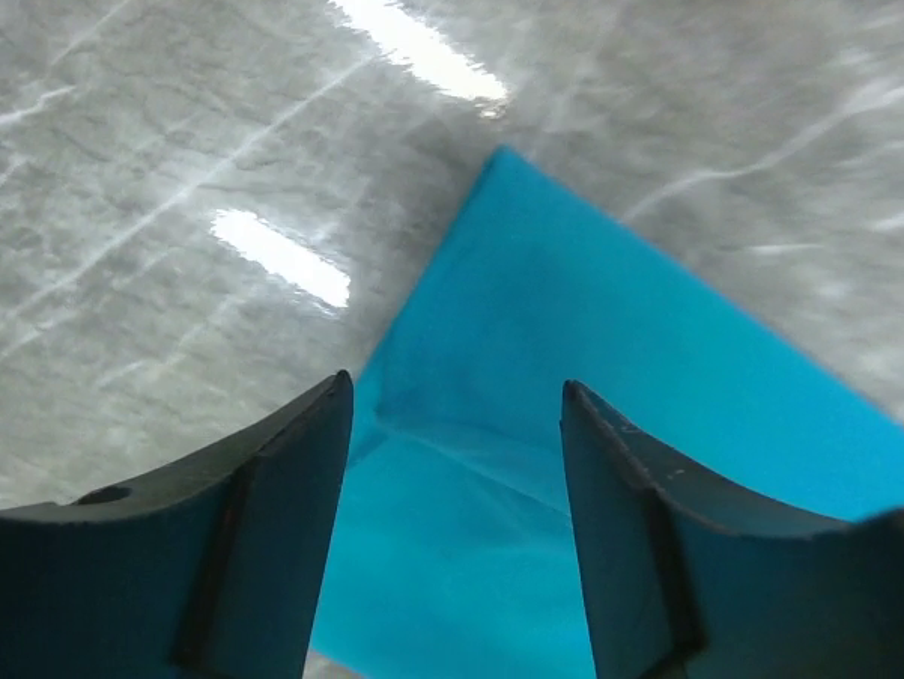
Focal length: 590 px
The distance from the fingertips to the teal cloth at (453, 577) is 12.5 cm.
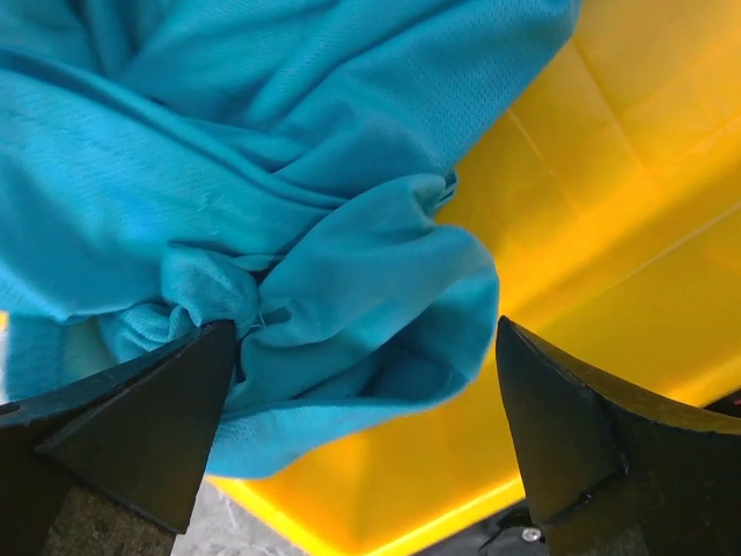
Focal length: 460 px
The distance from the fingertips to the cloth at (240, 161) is 6.5 cm.
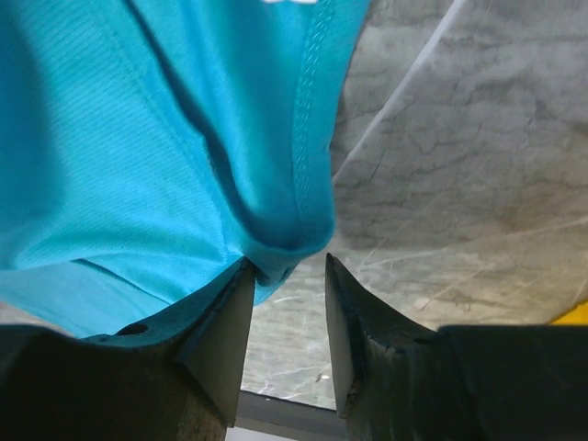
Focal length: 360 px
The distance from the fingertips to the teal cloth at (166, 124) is 7.0 cm.
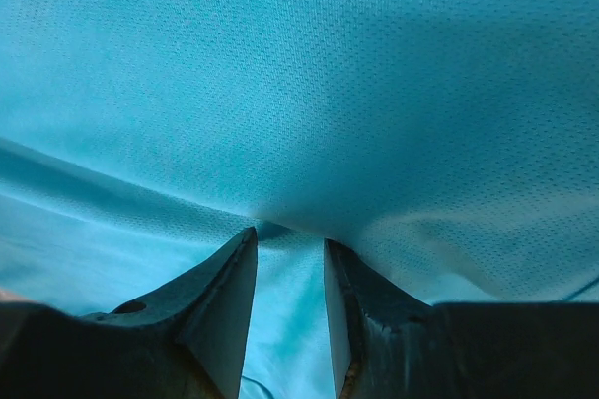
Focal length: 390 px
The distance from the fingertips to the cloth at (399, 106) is 6.8 cm.
